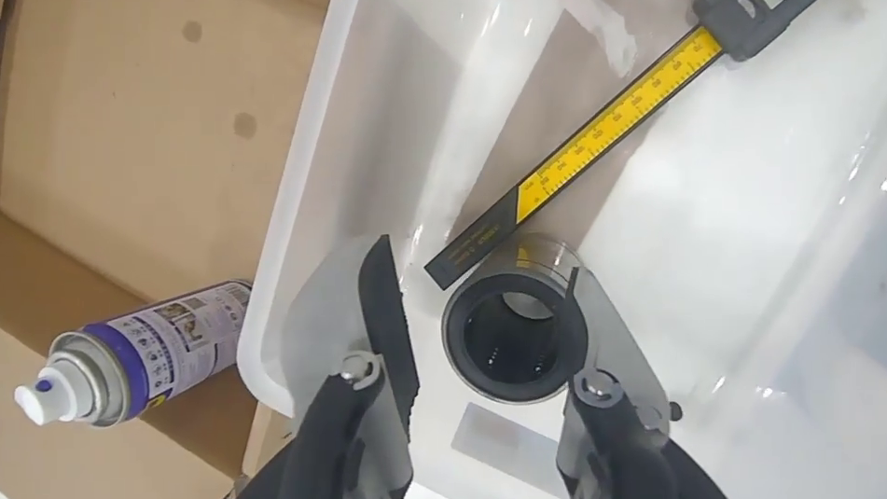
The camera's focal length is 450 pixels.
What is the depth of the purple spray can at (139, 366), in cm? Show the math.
Physical size ≈ 4.1 cm
Endpoints: (124, 315), (152, 406)
Size in pixels = √((152 − 124)² + (406 − 315)²) = 95 px
Depth = focal length × physical size / size in pixels = 450 × 4.1 / 95 = 19.4 cm
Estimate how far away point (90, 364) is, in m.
0.165
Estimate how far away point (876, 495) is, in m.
0.202
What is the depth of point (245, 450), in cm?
21.8
